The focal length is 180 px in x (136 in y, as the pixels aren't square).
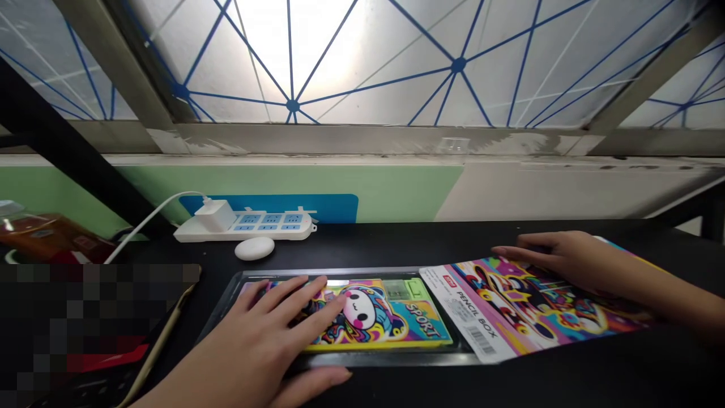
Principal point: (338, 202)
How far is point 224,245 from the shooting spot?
1.038 feet

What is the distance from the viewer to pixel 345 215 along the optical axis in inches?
15.63

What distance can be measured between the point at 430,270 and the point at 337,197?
0.223m

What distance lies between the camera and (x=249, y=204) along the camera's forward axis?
1.211 feet

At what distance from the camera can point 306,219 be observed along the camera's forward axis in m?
0.356

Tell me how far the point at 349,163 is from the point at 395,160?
0.288 feet

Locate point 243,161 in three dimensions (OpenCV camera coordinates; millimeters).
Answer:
(-176, -100, 330)

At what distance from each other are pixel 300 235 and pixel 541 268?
35.1 centimetres

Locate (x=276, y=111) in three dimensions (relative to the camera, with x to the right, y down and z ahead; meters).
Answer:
(-0.108, -0.208, 0.308)

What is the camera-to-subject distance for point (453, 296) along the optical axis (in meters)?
0.213

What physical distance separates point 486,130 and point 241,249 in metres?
0.532

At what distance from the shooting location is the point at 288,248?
31.9cm

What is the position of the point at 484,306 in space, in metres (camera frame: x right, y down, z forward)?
(0.169, 0.160, 0.207)

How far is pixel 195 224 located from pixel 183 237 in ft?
0.113

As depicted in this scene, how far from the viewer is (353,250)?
33.2 cm

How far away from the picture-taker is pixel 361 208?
0.406 m

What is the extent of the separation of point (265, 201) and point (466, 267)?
14.60 inches

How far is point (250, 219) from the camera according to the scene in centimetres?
35.3
